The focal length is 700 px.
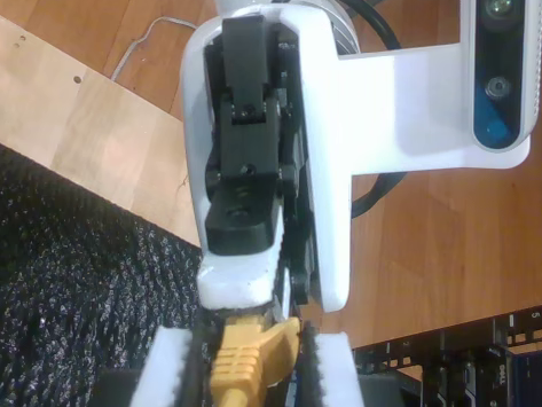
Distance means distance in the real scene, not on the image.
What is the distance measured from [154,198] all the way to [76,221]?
0.588 ft

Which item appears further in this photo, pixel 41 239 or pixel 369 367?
pixel 369 367

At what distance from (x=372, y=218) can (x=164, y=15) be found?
85.5 cm

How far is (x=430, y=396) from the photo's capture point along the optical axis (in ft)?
1.959

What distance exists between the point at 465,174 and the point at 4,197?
7.320 ft

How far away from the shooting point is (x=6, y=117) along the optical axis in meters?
0.644

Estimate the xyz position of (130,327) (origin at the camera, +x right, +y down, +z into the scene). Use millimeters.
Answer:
(-110, 96, 543)

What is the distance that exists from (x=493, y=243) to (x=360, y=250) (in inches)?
28.02

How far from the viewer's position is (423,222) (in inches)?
90.28

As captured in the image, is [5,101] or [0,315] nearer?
[0,315]

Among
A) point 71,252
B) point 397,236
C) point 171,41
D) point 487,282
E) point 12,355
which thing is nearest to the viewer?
point 12,355

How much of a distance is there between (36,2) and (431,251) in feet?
4.572

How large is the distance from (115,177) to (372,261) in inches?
57.92

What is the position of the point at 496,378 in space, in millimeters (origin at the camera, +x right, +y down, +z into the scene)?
(175, 136, 551)

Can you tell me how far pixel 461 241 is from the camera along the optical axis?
240.4 centimetres

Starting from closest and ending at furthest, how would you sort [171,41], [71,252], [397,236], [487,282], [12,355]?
[12,355], [71,252], [171,41], [397,236], [487,282]

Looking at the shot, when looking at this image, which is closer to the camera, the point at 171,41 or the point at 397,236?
the point at 171,41

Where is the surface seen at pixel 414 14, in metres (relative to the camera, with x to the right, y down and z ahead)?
(0.532, -0.704, 2.613)

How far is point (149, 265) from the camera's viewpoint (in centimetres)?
57.2

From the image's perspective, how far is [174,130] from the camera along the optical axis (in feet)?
2.488

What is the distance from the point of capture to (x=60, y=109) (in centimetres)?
68.1

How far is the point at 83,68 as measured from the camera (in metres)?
0.714

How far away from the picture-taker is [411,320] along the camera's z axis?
211.5cm
